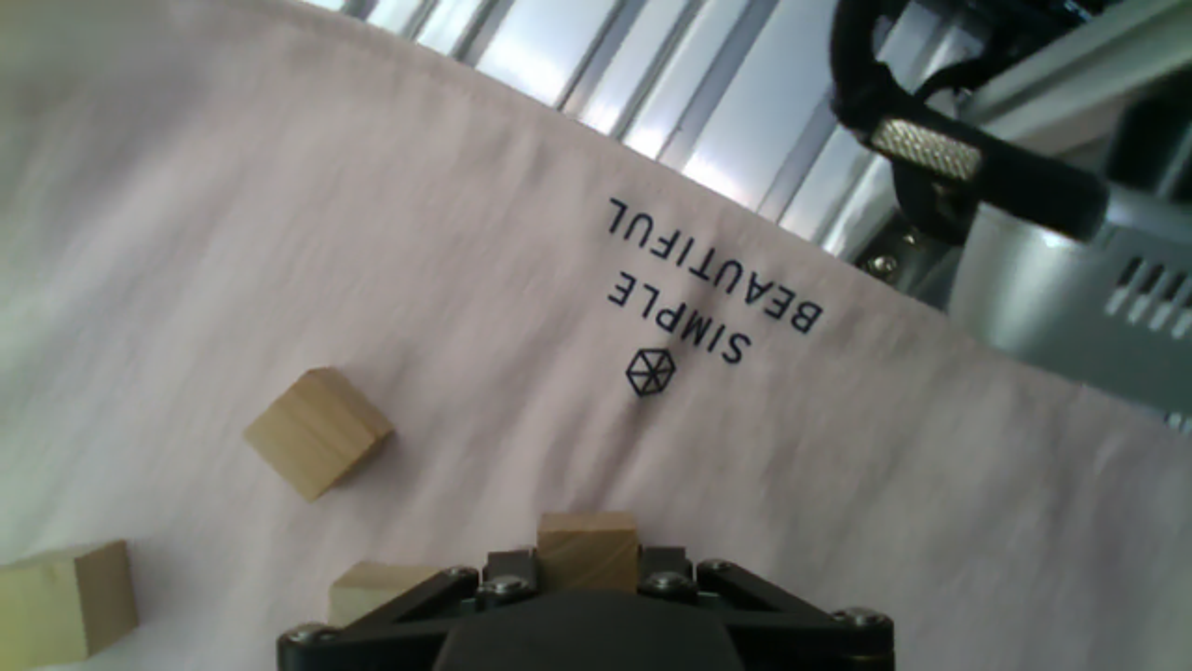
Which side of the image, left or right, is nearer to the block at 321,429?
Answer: left
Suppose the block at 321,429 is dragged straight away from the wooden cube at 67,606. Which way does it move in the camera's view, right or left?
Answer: right
